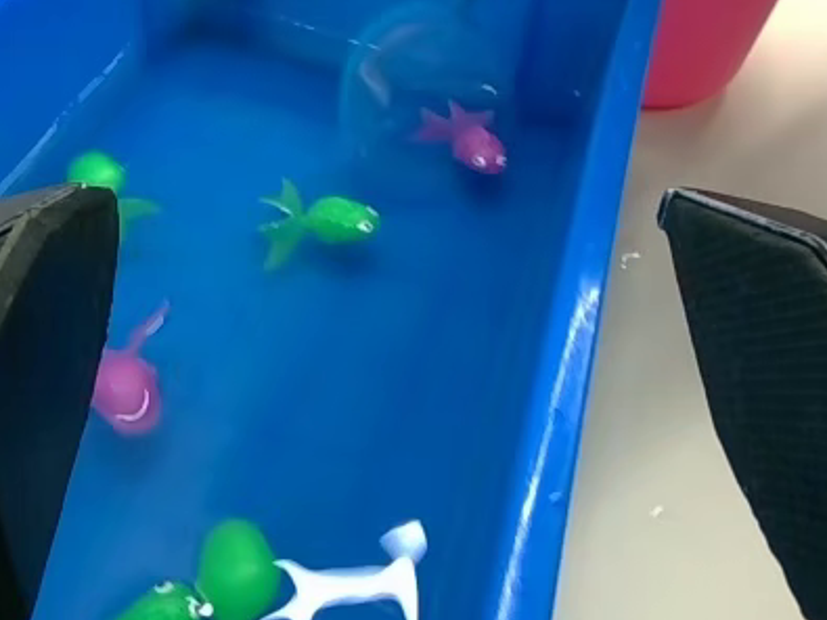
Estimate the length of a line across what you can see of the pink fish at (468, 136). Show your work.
Real size ≈ 3.2 cm
Endpoints: (422, 122), (504, 148)
Size in pixels = √((504 - 422)² + (148 - 122)²) = 86 px
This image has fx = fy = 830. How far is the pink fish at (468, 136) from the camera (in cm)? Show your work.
Depth = focal length · real size / size in pixels = 830 · 3.2 / 86 = 30.9 cm
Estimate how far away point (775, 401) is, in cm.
7.5
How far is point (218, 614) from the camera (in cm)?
17.3
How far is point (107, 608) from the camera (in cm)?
17.8
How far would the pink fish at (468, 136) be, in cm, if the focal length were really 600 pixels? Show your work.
Depth = focal length · real size / size in pixels = 600 · 3.2 / 86 = 22.3 cm
